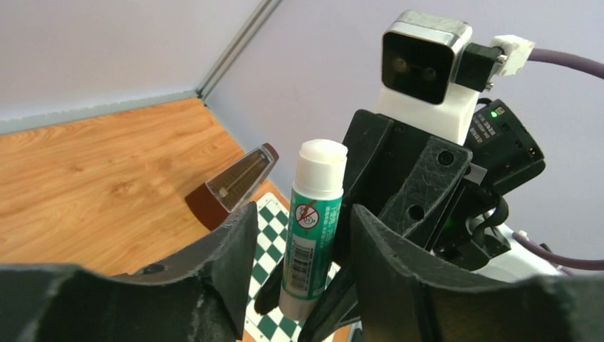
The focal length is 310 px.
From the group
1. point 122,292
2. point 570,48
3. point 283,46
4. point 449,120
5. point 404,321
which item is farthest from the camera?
point 283,46

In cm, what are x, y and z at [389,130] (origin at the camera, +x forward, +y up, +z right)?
(17.7, 2.5, 4.7)

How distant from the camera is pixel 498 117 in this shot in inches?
8.71

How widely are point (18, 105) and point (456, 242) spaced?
2.115ft

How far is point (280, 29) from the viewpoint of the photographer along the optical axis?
779 mm

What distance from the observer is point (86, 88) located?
0.558 metres

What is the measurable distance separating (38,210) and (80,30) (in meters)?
0.269

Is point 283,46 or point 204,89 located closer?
point 283,46

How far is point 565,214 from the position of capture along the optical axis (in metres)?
0.711

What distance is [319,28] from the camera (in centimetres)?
74.9

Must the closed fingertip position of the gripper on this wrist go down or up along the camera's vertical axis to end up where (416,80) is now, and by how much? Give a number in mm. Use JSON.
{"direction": "up", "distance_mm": 72}

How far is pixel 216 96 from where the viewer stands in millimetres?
906

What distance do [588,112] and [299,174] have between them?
2.584 feet

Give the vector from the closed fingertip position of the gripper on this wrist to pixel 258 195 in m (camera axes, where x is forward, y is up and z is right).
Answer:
(0.639, -0.038, -0.124)

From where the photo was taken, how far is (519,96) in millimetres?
658

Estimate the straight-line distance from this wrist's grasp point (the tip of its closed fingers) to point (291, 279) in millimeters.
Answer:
34

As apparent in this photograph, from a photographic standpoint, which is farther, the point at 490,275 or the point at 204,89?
the point at 204,89

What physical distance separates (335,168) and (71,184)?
53.5 cm

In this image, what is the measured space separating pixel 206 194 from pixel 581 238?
0.857 m

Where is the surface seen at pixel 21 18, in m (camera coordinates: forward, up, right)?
(0.378, 0.191, -0.353)

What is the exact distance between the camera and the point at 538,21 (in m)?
0.605

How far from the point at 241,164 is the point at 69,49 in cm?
31.4

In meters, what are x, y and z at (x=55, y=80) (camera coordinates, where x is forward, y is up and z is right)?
(0.491, 0.151, -0.407)

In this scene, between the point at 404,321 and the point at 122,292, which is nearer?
the point at 122,292

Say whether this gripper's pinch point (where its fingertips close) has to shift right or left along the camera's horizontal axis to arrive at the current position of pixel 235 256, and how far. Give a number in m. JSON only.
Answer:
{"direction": "left", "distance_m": 0.021}

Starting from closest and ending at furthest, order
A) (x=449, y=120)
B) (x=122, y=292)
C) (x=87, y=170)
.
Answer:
1. (x=122, y=292)
2. (x=449, y=120)
3. (x=87, y=170)

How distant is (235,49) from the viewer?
0.818 meters
